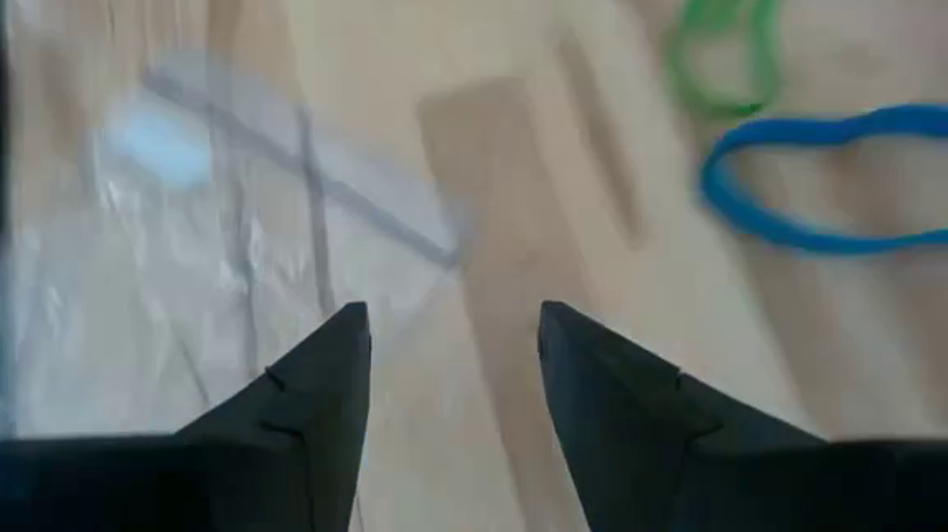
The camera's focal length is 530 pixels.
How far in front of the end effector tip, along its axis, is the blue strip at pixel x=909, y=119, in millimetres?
90
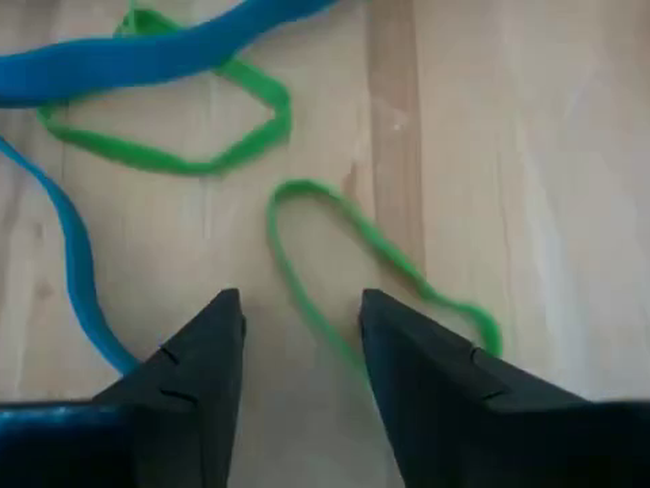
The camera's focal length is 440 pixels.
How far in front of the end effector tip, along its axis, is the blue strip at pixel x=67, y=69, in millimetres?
22
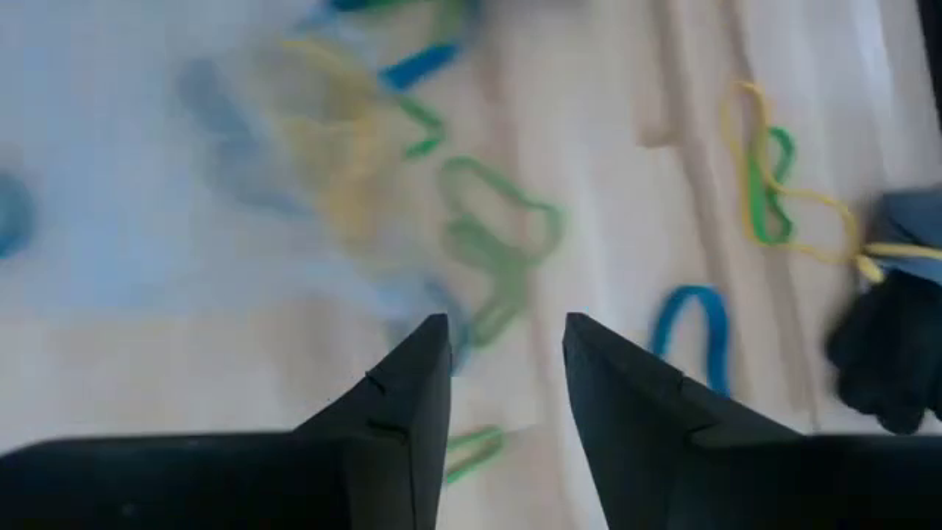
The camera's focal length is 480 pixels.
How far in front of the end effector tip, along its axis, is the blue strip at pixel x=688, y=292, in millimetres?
156
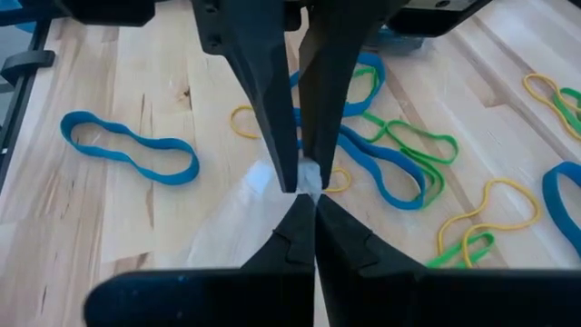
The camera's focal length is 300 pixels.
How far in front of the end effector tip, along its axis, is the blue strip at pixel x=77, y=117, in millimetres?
213
